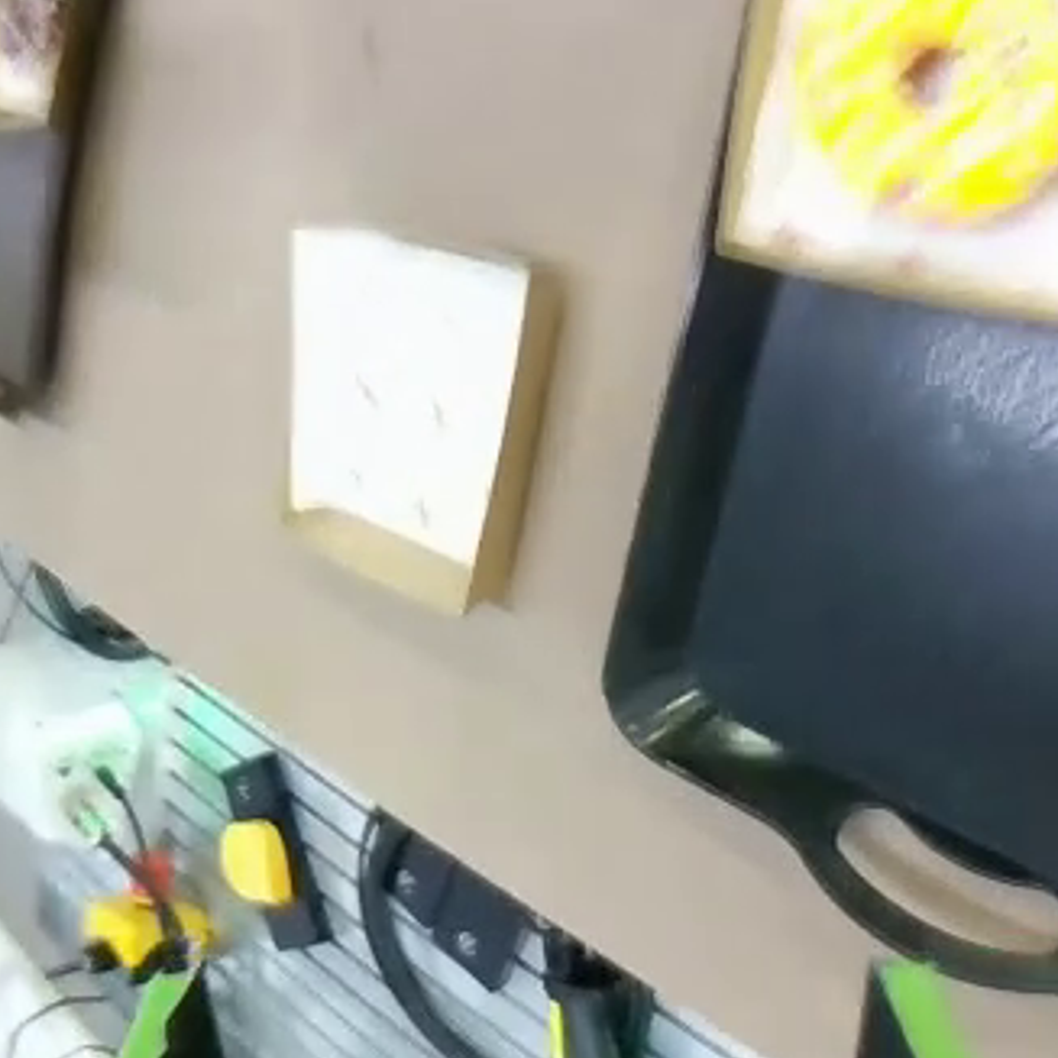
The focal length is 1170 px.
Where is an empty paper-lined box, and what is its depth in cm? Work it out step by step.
Location: (415, 402)
Endpoints: (369, 577), (434, 247)
Size in pixels = sqrt((434 - 369)^2 + (577 - 247)^2) = 336 px
Physical size: about 14.6 cm
Distance = focal length * physical size / size in pixels = 1170 * 14.6 / 336 = 50.8 cm
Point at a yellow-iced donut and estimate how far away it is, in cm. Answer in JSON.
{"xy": [949, 66], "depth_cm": 29.1}
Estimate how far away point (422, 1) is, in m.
0.467
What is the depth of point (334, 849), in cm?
83.5
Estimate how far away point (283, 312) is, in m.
0.561
